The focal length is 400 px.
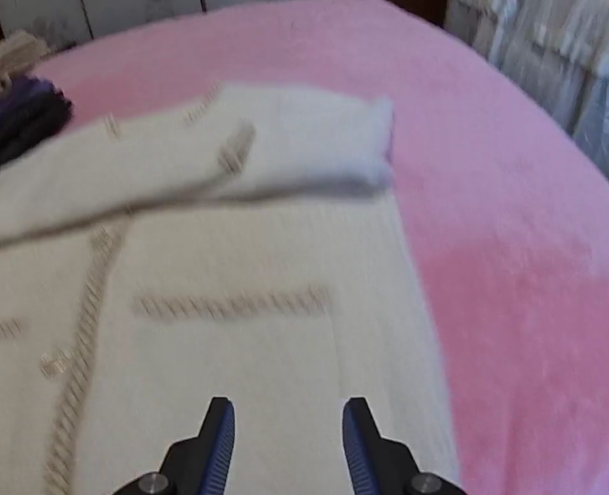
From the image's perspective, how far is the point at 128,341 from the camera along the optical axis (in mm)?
251

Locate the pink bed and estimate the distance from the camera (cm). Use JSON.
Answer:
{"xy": [543, 275], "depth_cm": 27.3}

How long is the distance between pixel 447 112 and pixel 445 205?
0.667 feet

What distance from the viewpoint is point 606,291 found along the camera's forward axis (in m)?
0.251

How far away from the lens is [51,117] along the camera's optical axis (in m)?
0.575

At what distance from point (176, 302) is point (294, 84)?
42.2 cm

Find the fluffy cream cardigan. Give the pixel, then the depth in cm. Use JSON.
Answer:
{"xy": [183, 352], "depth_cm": 24.5}

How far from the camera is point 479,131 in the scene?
0.441 meters

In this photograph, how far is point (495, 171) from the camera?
1.243ft

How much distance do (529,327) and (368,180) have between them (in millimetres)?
190

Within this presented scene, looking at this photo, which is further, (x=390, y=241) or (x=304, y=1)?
(x=304, y=1)

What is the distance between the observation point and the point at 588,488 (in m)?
0.165

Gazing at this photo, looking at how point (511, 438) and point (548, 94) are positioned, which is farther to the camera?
point (548, 94)

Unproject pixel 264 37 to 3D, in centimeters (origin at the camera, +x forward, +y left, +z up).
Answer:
(84.1, 8.8, 50.5)

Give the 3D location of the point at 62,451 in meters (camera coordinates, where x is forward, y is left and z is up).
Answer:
(0.190, 0.155, -0.124)

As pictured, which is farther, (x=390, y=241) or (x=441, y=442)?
(x=390, y=241)

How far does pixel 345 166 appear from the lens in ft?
1.208

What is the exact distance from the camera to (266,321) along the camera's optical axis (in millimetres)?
259

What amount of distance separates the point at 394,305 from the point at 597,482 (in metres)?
0.191
